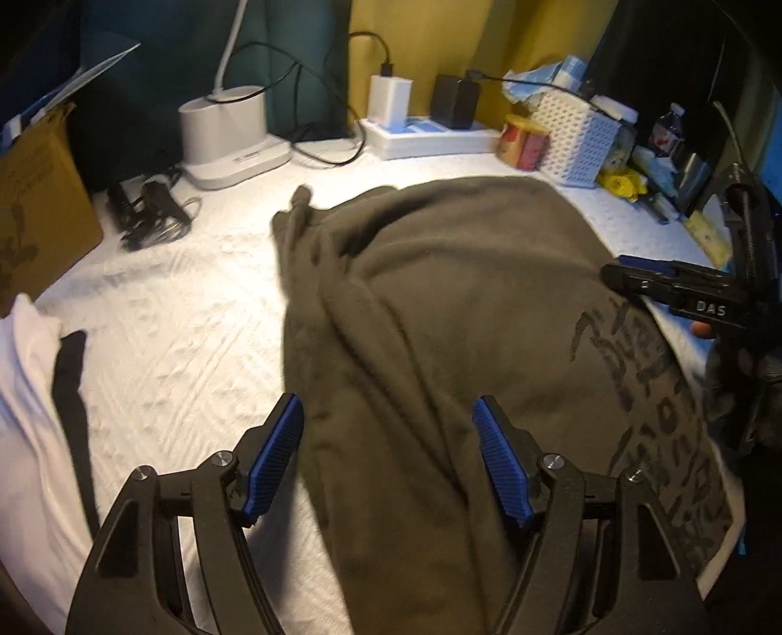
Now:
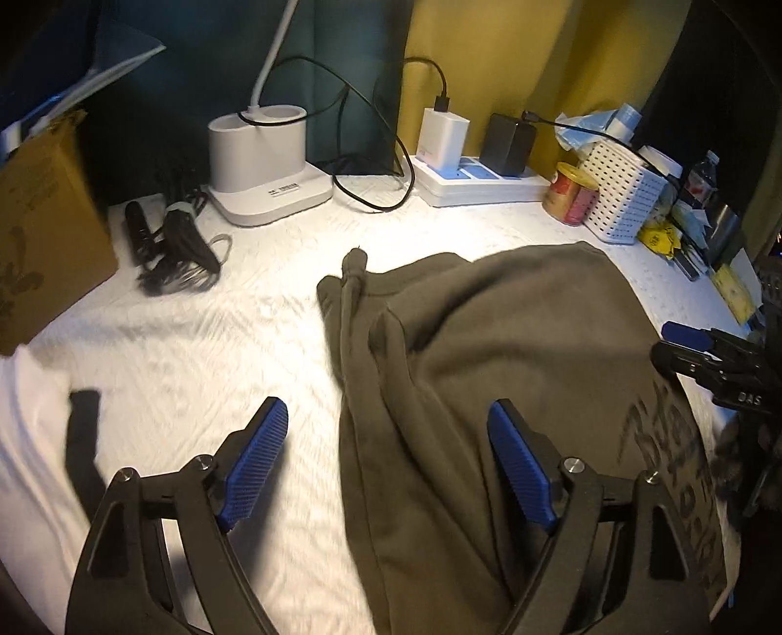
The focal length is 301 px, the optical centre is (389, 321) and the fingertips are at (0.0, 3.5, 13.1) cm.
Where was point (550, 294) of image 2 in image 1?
[486, 215]
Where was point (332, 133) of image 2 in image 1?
[289, 107]
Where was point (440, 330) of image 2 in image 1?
[370, 241]
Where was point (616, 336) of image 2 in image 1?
[560, 252]
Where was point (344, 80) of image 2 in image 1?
[296, 59]
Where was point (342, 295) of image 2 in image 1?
[288, 223]
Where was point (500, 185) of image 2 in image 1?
[448, 137]
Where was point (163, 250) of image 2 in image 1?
[143, 216]
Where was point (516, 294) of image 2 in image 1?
[450, 214]
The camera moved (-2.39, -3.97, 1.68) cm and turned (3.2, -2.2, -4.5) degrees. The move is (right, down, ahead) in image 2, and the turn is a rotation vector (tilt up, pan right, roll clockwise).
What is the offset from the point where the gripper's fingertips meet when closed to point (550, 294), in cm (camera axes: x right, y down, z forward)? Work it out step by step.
Match in image 1: (486, 215)
Lens distortion: too large to triangulate
Depth by eye ≈ 17.7 cm
Right of the camera ≈ 10.5 cm
Down from the camera ≈ -1.8 cm
Offset = (right, down, depth) − fingertips = (10.5, -1.8, 17.7) − (0.0, 3.5, 13.1) = (10.5, -5.3, 4.6) cm
Is that point where the fingertips would close? no
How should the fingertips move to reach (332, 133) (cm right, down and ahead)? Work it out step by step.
Match in image 1: (289, 107)
Lens distortion: too large to triangulate
Depth by eye ≈ 25.4 cm
Right of the camera ≈ -5.7 cm
Down from the camera ≈ -18.8 cm
Offset = (right, down, depth) − fingertips = (-5.7, -18.8, 25.4) − (0.0, 3.5, 13.1) = (-5.7, -22.3, 12.3) cm
Is that point where the fingertips would close? no
